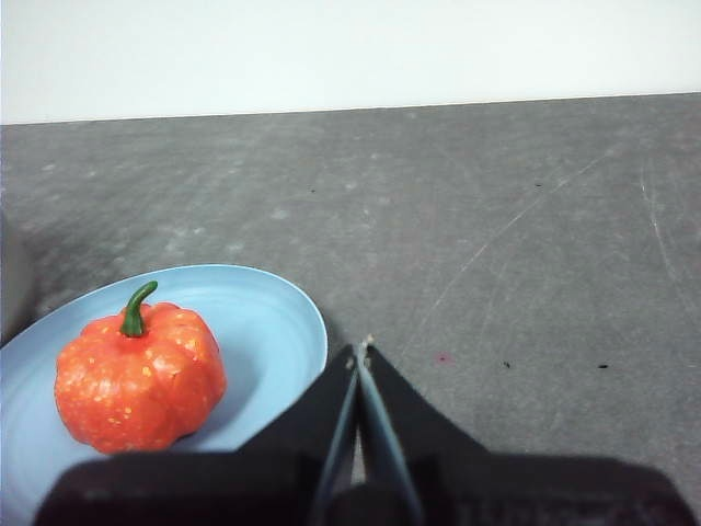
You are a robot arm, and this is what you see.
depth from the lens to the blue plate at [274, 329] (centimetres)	32.5
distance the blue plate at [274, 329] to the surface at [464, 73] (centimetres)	53.0
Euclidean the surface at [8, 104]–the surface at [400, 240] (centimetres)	77.4
